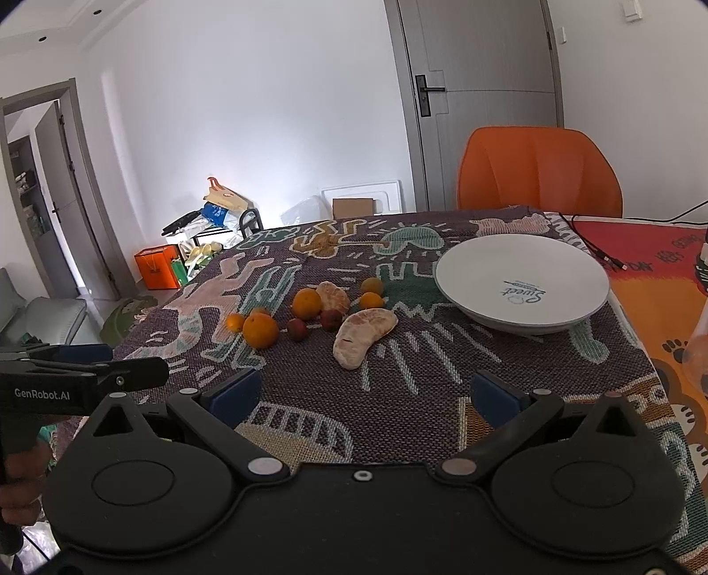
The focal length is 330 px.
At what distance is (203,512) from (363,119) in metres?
1.89

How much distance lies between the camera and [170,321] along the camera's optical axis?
0.45 m

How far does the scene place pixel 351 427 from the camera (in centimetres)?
25.5

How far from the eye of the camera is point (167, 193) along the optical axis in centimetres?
211.5

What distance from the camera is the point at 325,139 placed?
68.96 inches

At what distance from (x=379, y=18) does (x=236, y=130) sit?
3.619ft

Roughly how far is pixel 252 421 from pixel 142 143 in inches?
102.21

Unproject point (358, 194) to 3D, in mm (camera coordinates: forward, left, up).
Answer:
(1871, 29, 566)

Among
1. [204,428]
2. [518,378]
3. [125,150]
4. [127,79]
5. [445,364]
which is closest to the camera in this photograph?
[204,428]

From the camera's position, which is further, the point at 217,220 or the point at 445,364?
the point at 217,220

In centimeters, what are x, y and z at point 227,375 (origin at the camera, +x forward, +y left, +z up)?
(33.0, 14.8, -9.0)

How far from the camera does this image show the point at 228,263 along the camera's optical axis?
1.984 ft

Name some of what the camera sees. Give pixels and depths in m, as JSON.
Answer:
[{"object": "empty white bowl", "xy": [469, 266], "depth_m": 0.409}, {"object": "pale pomelo segment", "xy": [363, 334], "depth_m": 0.338}]

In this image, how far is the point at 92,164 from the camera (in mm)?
1847

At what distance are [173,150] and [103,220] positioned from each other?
0.90 meters

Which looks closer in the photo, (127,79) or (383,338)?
(383,338)

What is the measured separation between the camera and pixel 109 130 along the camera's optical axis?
73.18 inches

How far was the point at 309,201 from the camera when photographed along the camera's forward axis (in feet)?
5.91
